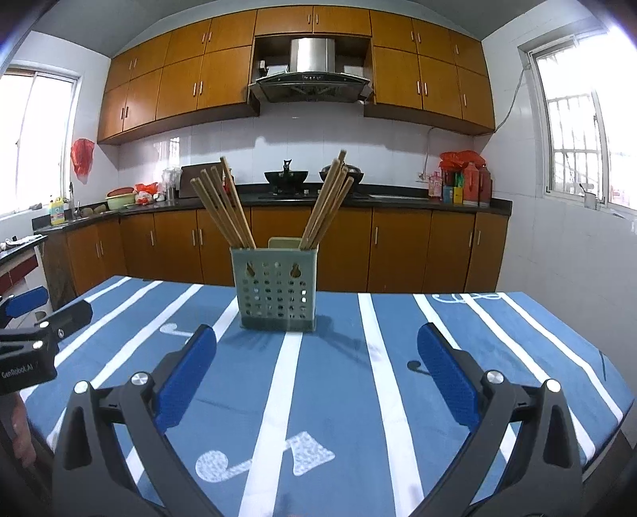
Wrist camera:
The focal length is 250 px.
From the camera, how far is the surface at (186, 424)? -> 0.195 metres
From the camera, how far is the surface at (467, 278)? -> 1.622 metres
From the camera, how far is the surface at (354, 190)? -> 1.816 metres
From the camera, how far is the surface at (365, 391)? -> 0.267 metres
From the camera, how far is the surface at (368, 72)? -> 1.471 metres
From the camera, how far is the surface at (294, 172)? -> 1.549 metres
